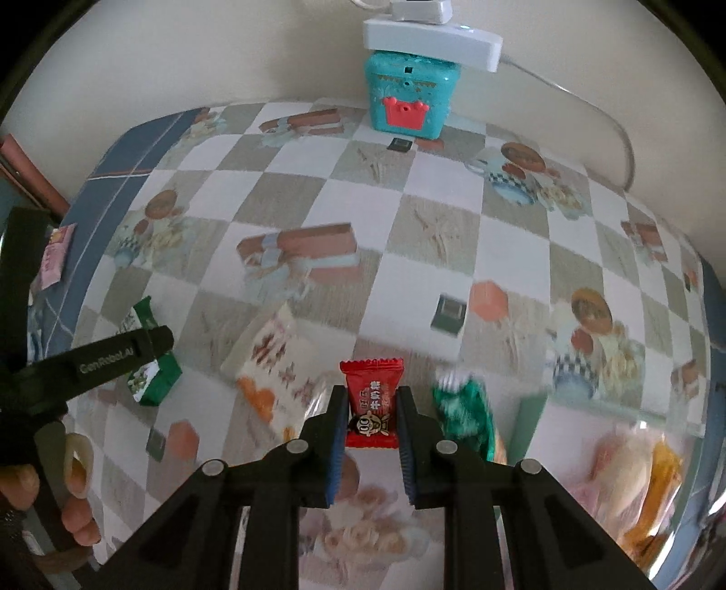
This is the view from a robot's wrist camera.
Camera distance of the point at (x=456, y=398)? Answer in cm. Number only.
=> 11.7
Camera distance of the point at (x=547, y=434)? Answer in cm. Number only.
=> 15.0
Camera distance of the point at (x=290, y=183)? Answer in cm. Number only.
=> 21.5
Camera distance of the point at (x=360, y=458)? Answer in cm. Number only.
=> 15.5
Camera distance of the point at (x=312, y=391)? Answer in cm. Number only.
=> 15.1
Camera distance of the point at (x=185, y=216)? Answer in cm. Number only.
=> 21.1
